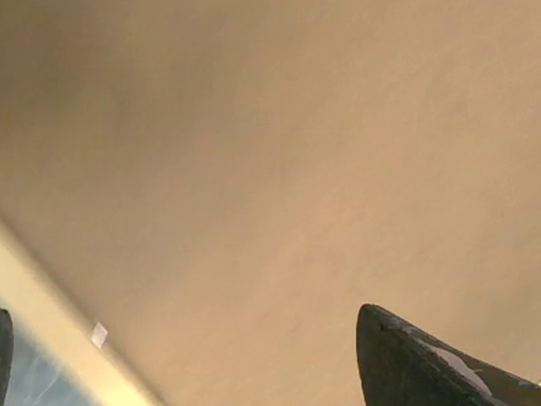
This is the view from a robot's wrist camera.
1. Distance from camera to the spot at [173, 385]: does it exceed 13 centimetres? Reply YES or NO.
YES
